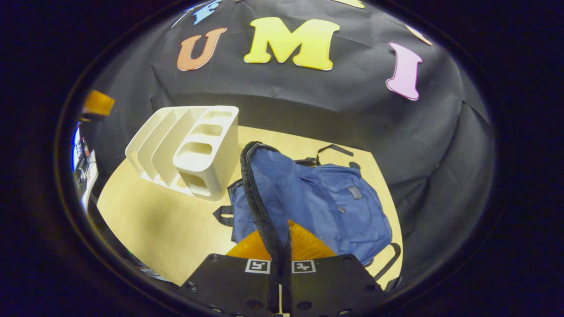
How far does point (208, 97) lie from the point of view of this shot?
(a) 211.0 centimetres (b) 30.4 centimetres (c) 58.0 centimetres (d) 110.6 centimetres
c
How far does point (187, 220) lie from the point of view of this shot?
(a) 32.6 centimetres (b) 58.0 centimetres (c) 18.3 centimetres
a
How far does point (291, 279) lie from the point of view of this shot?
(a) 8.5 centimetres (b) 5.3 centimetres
b
